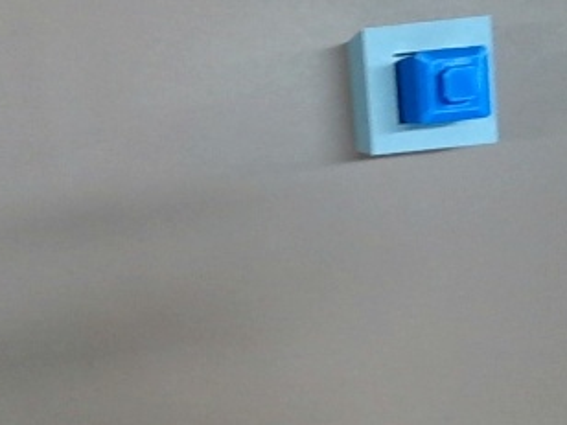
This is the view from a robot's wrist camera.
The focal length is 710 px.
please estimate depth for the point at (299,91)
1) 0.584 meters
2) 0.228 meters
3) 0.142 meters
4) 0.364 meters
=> 1
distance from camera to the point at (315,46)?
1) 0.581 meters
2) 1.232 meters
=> 1
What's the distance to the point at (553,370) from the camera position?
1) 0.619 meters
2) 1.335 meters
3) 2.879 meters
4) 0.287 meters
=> 1
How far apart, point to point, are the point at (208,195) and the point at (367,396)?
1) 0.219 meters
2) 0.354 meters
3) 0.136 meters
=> 1
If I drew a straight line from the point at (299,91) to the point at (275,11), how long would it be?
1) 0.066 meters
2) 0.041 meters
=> 1
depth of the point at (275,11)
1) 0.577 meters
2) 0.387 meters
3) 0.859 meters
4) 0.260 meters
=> 1
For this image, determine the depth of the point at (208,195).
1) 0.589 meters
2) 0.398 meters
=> 1
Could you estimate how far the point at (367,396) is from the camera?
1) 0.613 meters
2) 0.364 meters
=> 1
